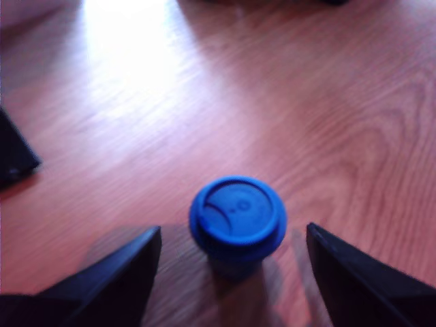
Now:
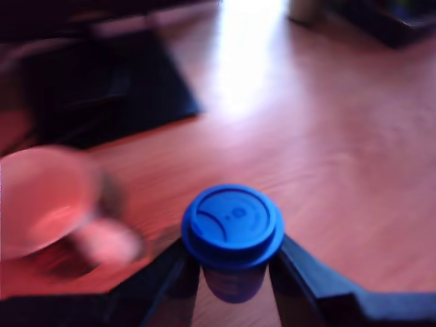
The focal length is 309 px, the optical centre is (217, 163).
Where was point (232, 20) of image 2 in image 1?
[98, 11]
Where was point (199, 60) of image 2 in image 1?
[43, 75]
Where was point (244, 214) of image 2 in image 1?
moved
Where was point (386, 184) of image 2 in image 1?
[423, 220]
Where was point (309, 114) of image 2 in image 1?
[246, 122]
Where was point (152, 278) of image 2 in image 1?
on the gripper
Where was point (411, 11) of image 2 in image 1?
out of view
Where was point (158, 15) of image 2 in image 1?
out of view
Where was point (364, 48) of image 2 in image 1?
[297, 11]
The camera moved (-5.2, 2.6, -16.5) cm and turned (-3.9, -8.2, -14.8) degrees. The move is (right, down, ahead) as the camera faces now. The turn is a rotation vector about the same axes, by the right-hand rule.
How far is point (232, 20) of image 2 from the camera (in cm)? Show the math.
In image 1: (98, 11)
Lens distortion: small
Corrected for the turn = (98, 11) rotated by (3.9, 8.2, 14.8) degrees = (187, -30)
Parallax in y = -30 - 20 = -50 px
Pixels from centre = -30 - 163 = -193 px
Depth = (focal length * move down - pixels from centre * move ahead) / parallax = (309 * 2.6 - (-193) * (-16.5)) / (-50) = (803.4 - 3184.5) / (-50) = -2381.1 / (-50) = 47.6 cm
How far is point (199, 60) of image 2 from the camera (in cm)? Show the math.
In image 1: (43, 75)
Lens distortion: small
Corrected for the turn = (43, 75) rotated by (3.9, 8.2, 14.8) degrees = (122, 23)
Parallax in x = 122 - 199 = -77 px
Pixels from centre = 122 - 217 = -95 px
Depth = (focal length * move right - pixels from centre * move ahead) / parallax = (309 * (-5.2) - (-95) * (-16.5)) / (-77) = (-1606.8 - 1567.5) / (-77) = -3174.3 / (-77) = 41.2 cm
